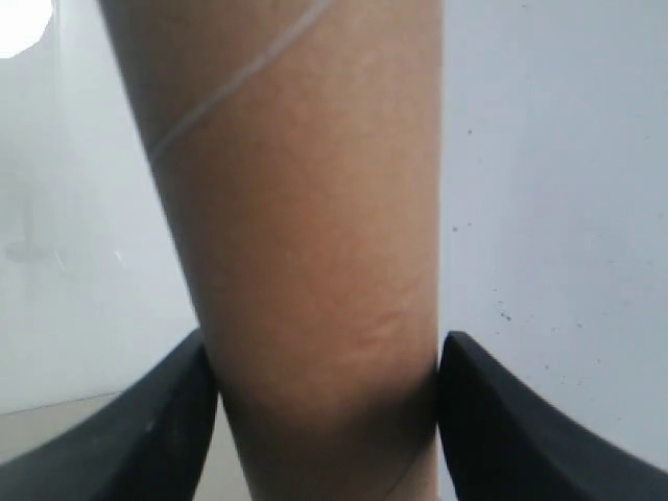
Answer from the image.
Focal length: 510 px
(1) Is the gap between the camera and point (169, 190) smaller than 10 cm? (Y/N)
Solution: Y
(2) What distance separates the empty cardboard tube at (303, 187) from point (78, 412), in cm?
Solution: approximately 109.1 cm
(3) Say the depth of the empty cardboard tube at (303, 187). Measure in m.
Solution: approximately 0.075 m
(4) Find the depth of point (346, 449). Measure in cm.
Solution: approximately 10.2 cm
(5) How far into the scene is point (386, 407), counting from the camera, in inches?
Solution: approximately 3.9 in
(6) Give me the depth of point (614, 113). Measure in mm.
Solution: approximately 543 mm
